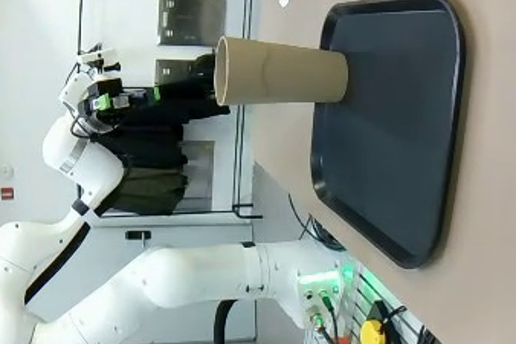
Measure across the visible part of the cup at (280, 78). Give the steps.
Actual size: about 7.0 cm
Endpoints: (280, 45), (280, 101)
Size in pixels = 101 - 45 = 56 px
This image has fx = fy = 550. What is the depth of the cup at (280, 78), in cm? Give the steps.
Depth = focal length * actual size / size in pixels = 550 * 7.0 / 56 = 68.8 cm
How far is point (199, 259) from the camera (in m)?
0.99
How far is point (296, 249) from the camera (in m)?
1.06
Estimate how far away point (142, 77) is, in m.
4.13
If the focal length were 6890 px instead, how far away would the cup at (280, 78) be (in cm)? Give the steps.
Depth = focal length * actual size / size in pixels = 6890 * 7.0 / 56 = 861.2 cm
